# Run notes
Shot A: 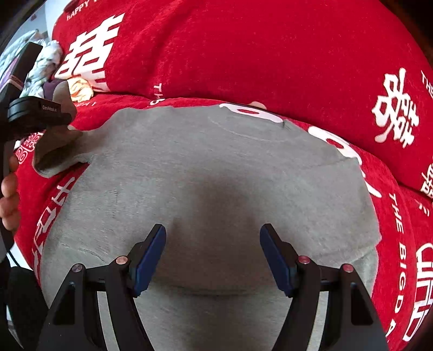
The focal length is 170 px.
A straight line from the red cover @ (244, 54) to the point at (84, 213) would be 36 cm long.
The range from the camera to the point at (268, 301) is 10 cm.
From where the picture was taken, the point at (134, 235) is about 14 cm away.
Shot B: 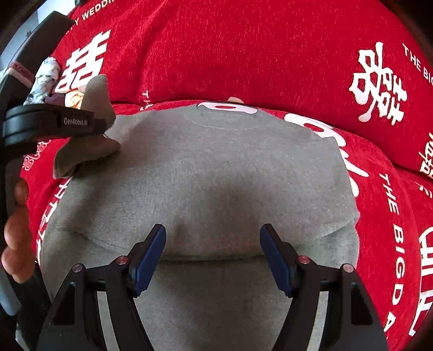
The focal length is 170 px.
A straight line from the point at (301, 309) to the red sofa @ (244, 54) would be 36 cm long.
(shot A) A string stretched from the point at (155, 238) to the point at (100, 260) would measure 9 cm.
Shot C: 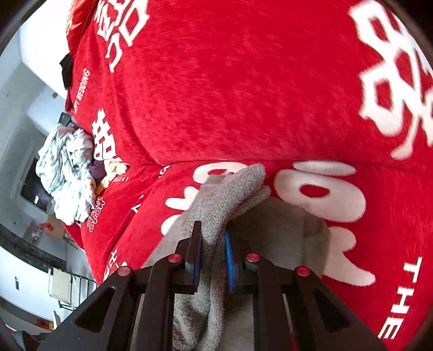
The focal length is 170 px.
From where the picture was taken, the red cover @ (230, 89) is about 17 cm away.
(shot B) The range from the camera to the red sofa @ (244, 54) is 24 cm.
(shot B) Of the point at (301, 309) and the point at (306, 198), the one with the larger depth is the point at (306, 198).
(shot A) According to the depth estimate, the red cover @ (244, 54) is 24 cm from the camera.
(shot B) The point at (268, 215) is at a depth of 16 cm.
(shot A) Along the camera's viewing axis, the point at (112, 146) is 22 cm out.
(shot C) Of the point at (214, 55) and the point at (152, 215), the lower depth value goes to the point at (214, 55).
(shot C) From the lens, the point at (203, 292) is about 9 cm away.
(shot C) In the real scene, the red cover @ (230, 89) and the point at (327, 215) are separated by 19 cm, point to point.
